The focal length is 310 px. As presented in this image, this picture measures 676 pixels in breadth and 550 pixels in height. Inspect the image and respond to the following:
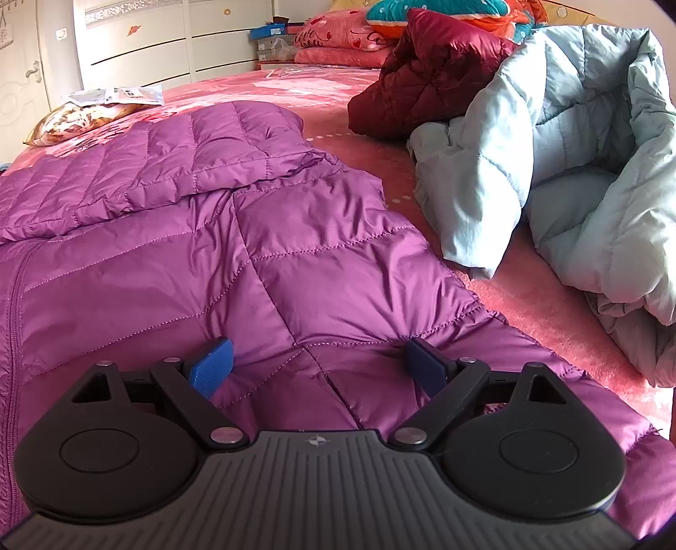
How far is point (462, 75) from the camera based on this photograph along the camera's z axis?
23.4 cm

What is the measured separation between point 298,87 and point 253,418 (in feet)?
2.396

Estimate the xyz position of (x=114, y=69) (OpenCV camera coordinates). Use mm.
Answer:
(-1480, -1403, 1417)

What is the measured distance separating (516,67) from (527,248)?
0.502 feet

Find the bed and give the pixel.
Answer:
(528, 334)

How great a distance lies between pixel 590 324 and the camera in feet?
0.558

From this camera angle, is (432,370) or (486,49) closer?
(432,370)

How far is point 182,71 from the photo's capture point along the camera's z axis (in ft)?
5.887

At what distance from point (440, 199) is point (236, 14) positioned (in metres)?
2.694

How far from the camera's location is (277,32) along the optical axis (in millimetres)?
1822

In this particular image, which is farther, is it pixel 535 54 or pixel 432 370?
pixel 535 54

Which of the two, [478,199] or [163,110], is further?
[163,110]

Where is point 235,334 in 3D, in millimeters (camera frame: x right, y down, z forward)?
(-49, 30, 153)

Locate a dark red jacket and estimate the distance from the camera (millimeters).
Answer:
(427, 72), 258 millimeters

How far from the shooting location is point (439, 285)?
17.3cm

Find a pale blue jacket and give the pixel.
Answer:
[562,169]

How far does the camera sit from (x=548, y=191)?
0.214 meters

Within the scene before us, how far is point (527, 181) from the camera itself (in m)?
0.169

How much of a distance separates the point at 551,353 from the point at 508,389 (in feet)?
0.311

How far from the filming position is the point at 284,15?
1901mm
